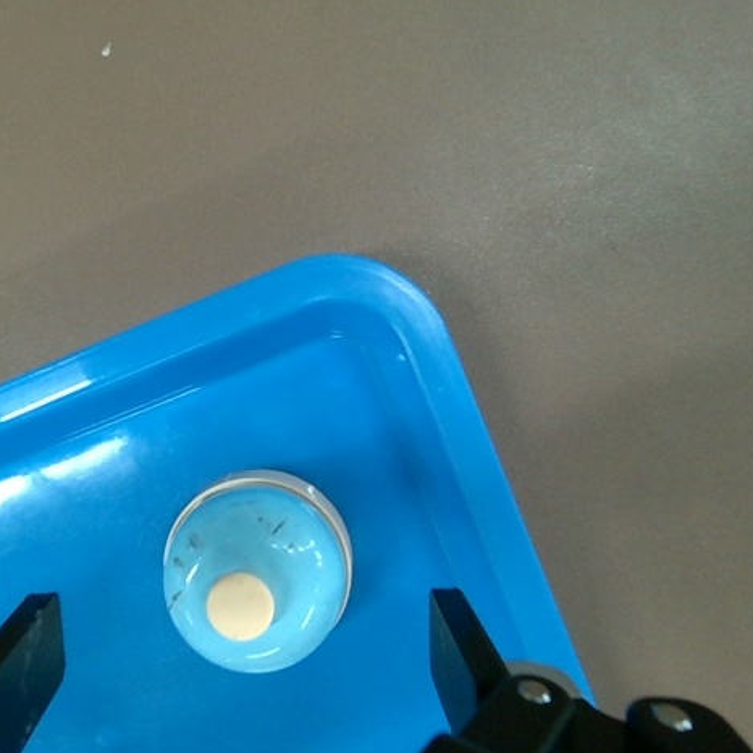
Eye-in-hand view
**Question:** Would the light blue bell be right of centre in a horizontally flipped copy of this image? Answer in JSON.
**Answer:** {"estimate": "yes"}

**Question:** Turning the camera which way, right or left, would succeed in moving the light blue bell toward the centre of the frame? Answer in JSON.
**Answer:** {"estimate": "left"}

